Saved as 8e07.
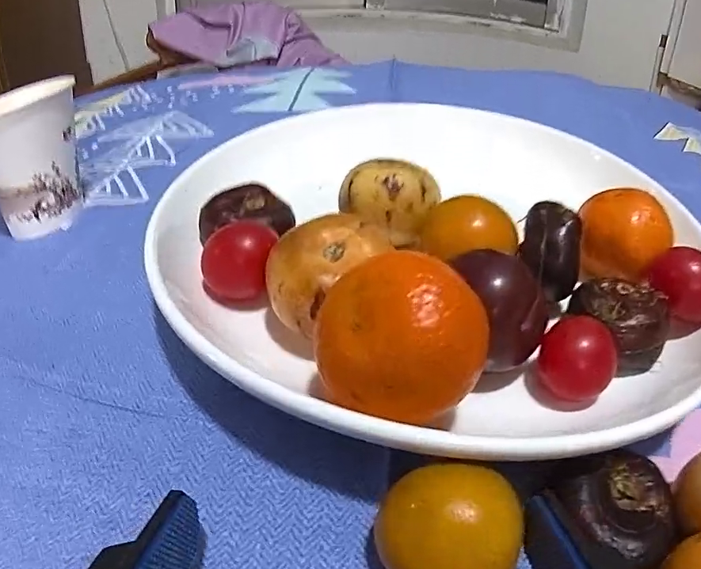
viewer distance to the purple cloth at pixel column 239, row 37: 0.941 m
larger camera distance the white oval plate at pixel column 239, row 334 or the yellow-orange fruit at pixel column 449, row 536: the white oval plate
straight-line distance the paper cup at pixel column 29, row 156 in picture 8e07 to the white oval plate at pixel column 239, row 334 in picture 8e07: 0.175 m
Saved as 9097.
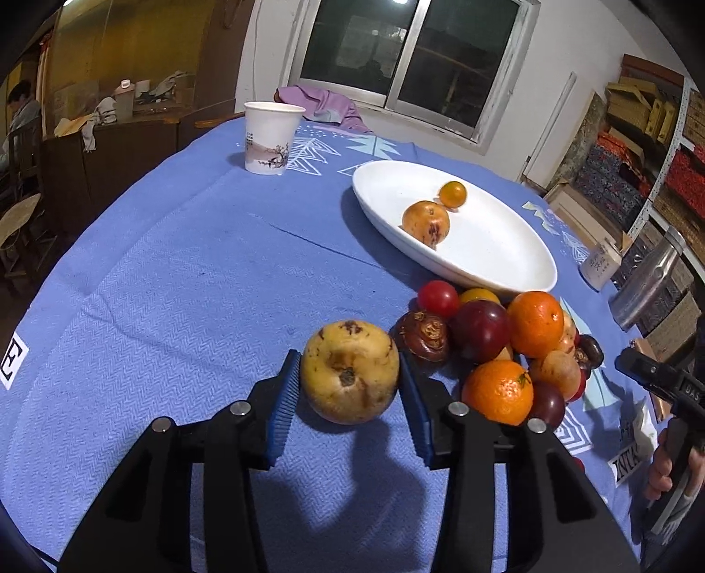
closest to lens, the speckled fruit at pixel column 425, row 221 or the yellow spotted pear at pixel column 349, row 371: the yellow spotted pear
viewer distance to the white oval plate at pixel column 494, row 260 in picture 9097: 0.272 m
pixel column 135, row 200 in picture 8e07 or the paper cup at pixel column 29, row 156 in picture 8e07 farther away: pixel column 135, row 200 in picture 8e07
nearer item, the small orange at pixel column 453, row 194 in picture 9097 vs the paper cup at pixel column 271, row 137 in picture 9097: the paper cup
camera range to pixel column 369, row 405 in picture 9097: 0.100 m
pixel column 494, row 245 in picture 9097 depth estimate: 0.302 m
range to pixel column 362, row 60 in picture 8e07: 1.252 m
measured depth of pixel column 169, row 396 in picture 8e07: 0.160 m
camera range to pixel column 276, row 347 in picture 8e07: 0.166 m
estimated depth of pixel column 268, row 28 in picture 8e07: 0.934 m
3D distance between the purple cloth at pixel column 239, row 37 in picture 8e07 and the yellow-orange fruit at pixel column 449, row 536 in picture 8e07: 1.068 m
